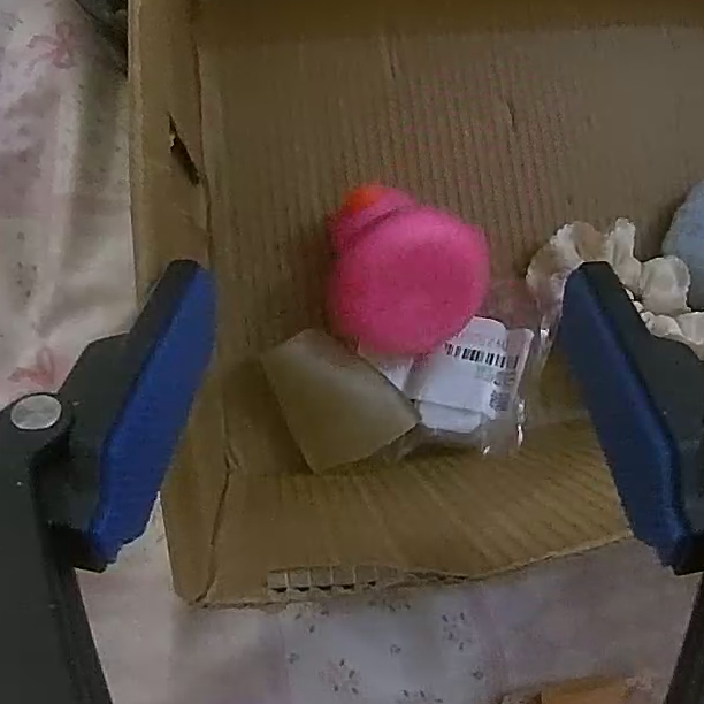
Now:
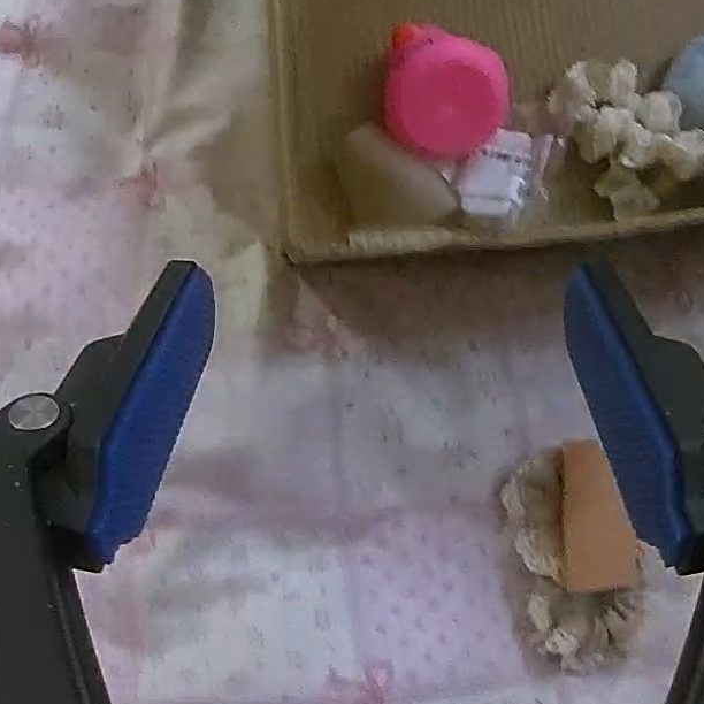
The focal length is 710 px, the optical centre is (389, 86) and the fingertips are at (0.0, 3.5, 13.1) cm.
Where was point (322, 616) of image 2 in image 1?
out of view
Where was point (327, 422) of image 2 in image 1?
[268, 676]
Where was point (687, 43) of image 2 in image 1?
[695, 185]
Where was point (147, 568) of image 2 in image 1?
out of view
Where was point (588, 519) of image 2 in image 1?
out of view
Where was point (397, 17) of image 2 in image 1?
[341, 174]
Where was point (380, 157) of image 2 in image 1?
[320, 374]
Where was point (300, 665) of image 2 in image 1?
out of view
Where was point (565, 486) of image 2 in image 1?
out of view
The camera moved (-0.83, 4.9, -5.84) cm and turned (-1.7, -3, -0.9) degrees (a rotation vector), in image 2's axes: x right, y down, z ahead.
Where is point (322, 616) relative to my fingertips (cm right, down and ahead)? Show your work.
In image 1: out of view, so can't triangulate
Depth ≈ 16.7 cm
Right of the camera ≈ -2.0 cm
Down from the camera ≈ 15.7 cm
From the fingertips = (right, down, depth) - fingertips = (-2.0, 15.7, 16.7) - (0.0, 3.5, 13.1) = (-2.0, 12.2, 3.6) cm
Between the fingers? no
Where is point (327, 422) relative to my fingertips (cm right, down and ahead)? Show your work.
In image 1: (268, 676)
Lens distortion: too large to triangulate
Depth ≈ 20.4 cm
Right of the camera ≈ -1.9 cm
Down from the camera ≈ 10.5 cm
From the fingertips = (right, down, depth) - fingertips = (-1.9, 10.5, 20.4) - (0.0, 3.5, 13.1) = (-1.9, 7.0, 7.3) cm
Between the fingers? no
